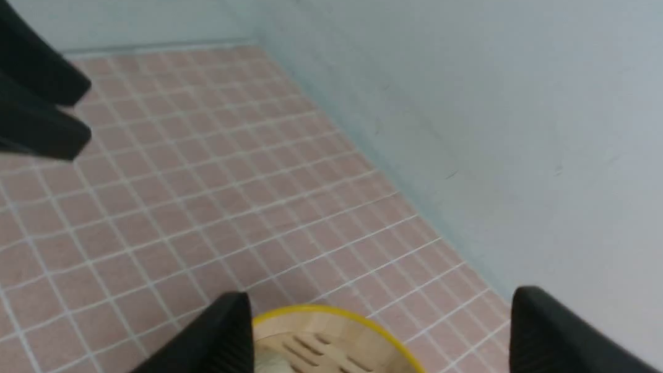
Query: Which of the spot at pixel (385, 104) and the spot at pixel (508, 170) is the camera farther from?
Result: The spot at pixel (385, 104), it's more distant.
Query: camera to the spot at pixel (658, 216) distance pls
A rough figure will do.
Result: It's 572 mm away.
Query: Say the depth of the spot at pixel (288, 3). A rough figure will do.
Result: Around 924 mm.
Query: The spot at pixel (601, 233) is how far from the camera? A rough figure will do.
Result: I'd say 622 mm.
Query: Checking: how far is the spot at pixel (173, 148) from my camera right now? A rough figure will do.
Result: 744 mm, roughly.
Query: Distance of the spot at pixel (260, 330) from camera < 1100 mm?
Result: yes
